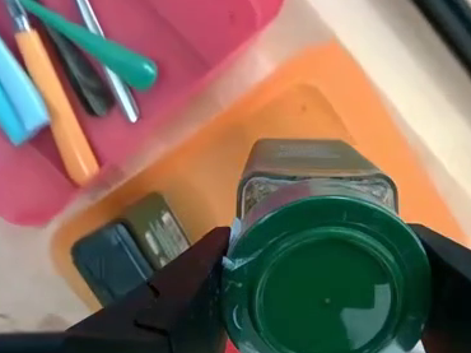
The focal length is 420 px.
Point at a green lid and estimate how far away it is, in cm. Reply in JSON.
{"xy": [327, 287], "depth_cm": 8.5}
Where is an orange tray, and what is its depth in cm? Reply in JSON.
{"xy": [316, 102], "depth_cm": 27.9}
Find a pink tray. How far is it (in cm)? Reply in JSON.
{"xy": [185, 3], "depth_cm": 26.4}
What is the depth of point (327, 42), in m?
0.275
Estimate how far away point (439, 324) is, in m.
0.091
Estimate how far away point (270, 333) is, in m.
0.085
